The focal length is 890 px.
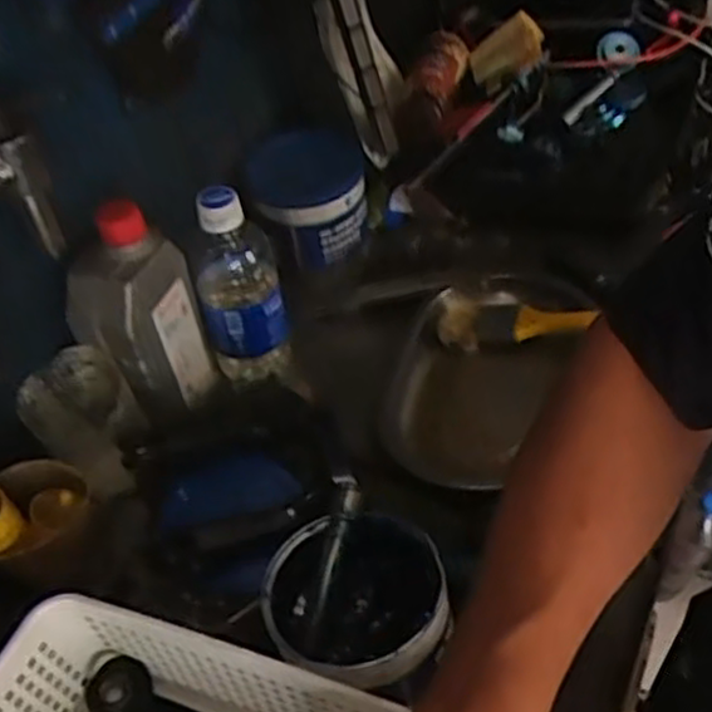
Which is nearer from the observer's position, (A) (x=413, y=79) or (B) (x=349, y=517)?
(B) (x=349, y=517)

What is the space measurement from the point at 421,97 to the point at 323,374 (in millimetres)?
273

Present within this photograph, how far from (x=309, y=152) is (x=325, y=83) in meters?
0.060

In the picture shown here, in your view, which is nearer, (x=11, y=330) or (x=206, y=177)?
(x=11, y=330)

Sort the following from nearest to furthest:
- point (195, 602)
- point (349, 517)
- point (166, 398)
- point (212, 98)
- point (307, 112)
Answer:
point (349, 517) → point (195, 602) → point (166, 398) → point (212, 98) → point (307, 112)

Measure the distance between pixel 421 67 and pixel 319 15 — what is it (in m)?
0.134

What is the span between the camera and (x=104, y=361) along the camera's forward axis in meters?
0.640

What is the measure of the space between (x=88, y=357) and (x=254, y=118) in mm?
258

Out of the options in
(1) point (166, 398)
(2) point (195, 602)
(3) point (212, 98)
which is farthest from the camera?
(3) point (212, 98)

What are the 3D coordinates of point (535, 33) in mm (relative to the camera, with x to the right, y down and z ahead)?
(174, -310, 872)

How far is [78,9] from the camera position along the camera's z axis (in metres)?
0.546

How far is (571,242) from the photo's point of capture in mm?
792

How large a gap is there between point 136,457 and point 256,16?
36.5 cm

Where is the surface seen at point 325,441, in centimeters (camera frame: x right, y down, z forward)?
(-2.1, 6.2, 64.1)

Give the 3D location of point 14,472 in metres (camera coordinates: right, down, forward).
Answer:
(-0.214, 0.074, 0.570)

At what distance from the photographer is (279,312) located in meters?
0.692

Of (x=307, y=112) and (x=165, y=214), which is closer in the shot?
(x=165, y=214)

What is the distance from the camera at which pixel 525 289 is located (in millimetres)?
732

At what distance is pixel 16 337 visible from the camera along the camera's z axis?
0.601 meters

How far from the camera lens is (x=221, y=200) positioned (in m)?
0.637

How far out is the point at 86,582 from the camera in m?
0.591

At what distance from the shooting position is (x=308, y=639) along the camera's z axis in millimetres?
516

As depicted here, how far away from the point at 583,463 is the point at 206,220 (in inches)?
13.89
